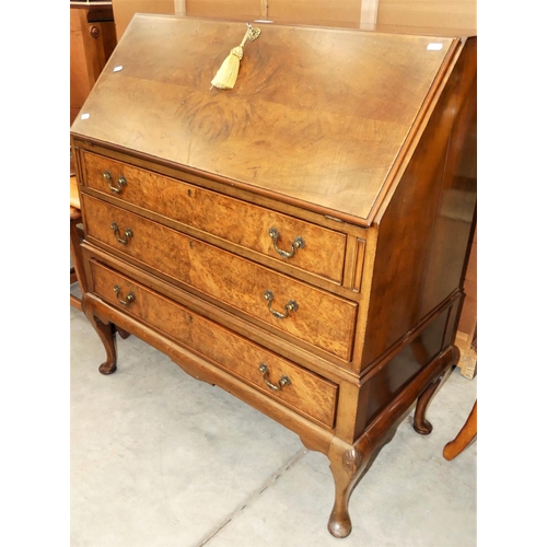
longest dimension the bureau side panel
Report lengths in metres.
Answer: 0.77m.
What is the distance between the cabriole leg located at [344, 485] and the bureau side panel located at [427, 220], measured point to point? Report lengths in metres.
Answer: 0.68m.
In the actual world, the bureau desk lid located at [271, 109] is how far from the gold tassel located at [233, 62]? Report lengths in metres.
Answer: 0.17m.
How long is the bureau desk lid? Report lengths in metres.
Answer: 0.76m.
